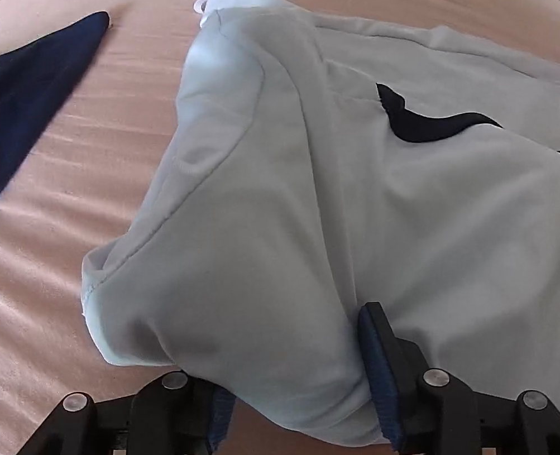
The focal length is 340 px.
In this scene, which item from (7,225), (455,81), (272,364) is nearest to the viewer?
(272,364)

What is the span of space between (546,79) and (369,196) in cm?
24.7

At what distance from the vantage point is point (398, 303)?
0.413 feet

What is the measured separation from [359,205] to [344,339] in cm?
6.5

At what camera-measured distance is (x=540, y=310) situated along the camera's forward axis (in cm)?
11.8

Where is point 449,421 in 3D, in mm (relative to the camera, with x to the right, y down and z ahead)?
(34, 40, 56)

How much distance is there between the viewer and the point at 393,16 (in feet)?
0.792

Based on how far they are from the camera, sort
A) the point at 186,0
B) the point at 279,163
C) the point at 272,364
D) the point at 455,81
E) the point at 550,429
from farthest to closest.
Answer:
the point at 186,0
the point at 455,81
the point at 279,163
the point at 272,364
the point at 550,429

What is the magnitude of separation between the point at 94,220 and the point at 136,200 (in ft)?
0.069

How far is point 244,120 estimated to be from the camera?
113 mm

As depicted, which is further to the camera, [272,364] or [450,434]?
[272,364]

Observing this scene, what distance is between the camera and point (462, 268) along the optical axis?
0.427 ft

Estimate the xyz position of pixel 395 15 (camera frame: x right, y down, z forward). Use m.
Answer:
(0.096, -0.182, 0.243)

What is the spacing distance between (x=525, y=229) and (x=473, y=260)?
1.44 inches

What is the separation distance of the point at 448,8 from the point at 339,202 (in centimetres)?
29.9

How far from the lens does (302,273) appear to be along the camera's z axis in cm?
9.7

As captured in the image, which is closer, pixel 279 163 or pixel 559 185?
pixel 279 163

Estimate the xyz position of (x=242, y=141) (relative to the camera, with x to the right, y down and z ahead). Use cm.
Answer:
(-1.2, -2.7, 10.5)

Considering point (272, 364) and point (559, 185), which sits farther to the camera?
point (559, 185)

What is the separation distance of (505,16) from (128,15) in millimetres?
412

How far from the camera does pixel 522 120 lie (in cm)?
19.0

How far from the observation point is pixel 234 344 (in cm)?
8.3

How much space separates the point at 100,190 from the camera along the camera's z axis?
0.142 metres
